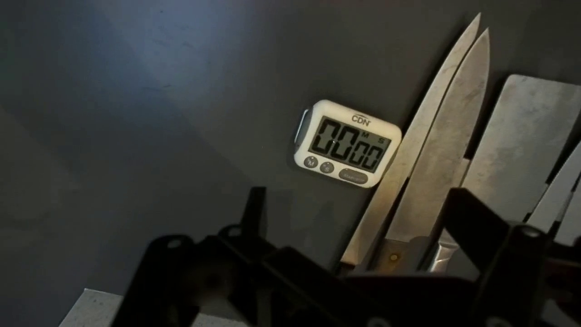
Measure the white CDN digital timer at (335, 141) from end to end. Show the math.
Real size ≈ 8.5 cm
Endpoints: (297, 127), (390, 162)
Size in pixels = √((390 − 297)² + (162 − 127)²) = 99 px
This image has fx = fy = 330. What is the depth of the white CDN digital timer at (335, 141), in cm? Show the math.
Depth = focal length × real size ÷ size in pixels = 330 × 8.5 ÷ 99 = 28.3 cm
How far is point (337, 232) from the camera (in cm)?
34.5
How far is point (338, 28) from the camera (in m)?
0.266
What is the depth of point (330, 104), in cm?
26.6
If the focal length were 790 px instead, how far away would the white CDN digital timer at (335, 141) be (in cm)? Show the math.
Depth = focal length × real size ÷ size in pixels = 790 × 8.5 ÷ 99 = 67.8 cm
